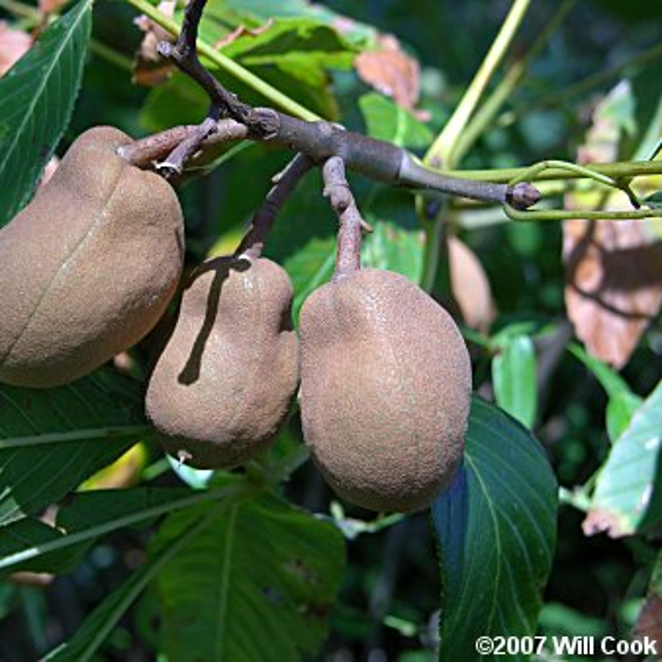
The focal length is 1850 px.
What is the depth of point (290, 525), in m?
0.449
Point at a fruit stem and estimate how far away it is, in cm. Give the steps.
Location: (345, 216)
Endpoints: (335, 157), (353, 273)
Apparent span = sqrt((353 - 335)**2 + (273 - 157)**2) = 117 px
Real span ~ 2.3 cm
Distance = focal length * real span / apparent span = 1850 * 2.3 / 117 = 36.4 cm
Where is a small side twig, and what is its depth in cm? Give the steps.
Location: (179, 138)
Endpoints: (120, 155), (245, 128)
Apparent span = sqrt((245 - 120)**2 + (155 - 128)**2) = 128 px
Real span ~ 2.5 cm
Distance = focal length * real span / apparent span = 1850 * 2.5 / 128 = 36.1 cm
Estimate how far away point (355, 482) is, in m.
0.345
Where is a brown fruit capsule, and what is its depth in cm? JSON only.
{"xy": [75, 269], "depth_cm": 34.5}
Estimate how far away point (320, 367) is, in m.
0.352
